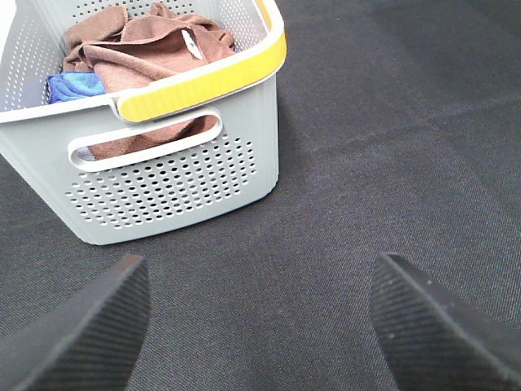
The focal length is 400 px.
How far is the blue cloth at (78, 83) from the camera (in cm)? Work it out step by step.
Real size ≈ 6.5 cm
Endpoints: (46, 90), (99, 79)
Size in the image = sqrt((99 - 46)^2 + (90 - 79)^2) = 54 px
Depth = focal length * real size / size in the image = 400 * 6.5 / 54 = 48.1 cm
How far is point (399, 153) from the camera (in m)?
0.47
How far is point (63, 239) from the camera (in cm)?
43.6
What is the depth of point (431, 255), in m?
0.38
